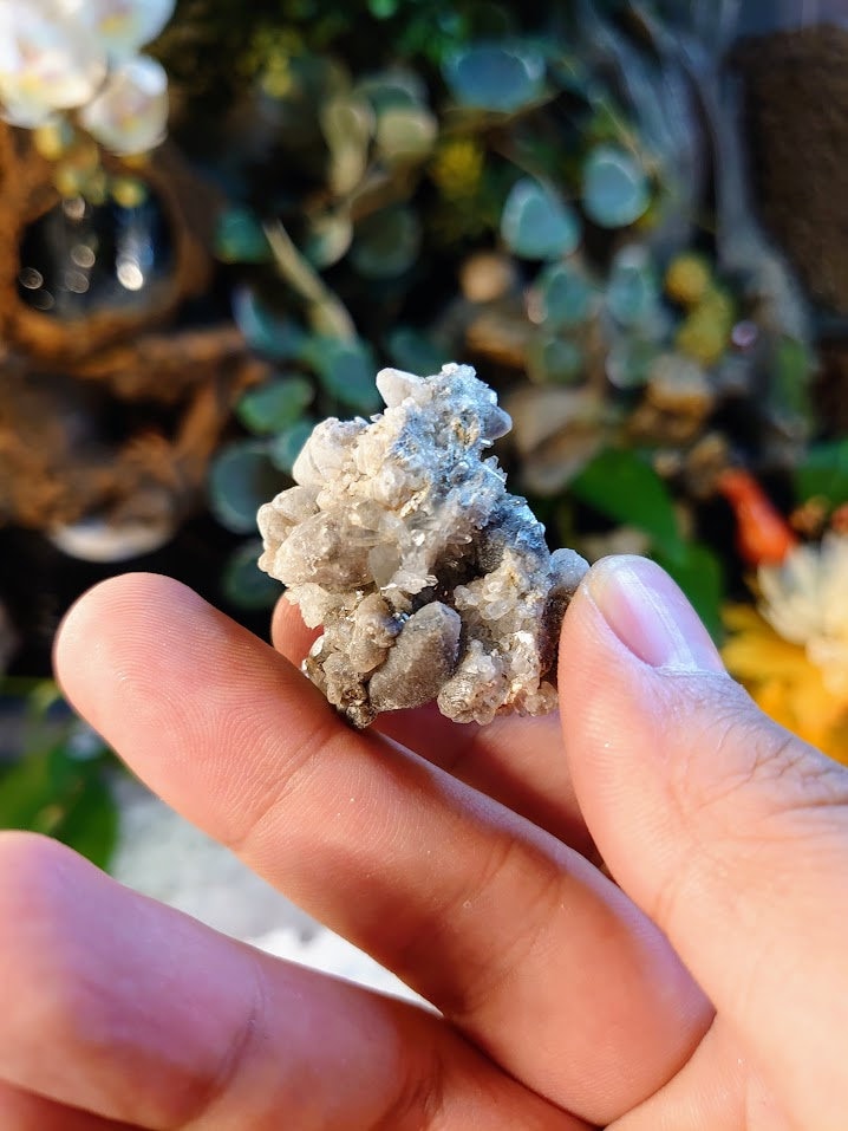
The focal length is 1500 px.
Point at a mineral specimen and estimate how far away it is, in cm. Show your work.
Position in the image: (418, 559)
Endpoints: (379, 375), (471, 719)
Apparent span = sqrt((471 - 379)^2 + (719 - 375)^2) = 356 px
True span ≈ 3.6 cm
Distance from the camera = focal length * true span / apparent span = 1500 * 3.6 / 356 = 15.2 cm
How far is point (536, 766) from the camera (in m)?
0.19
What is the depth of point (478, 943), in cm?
16.8
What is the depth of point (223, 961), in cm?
15.2
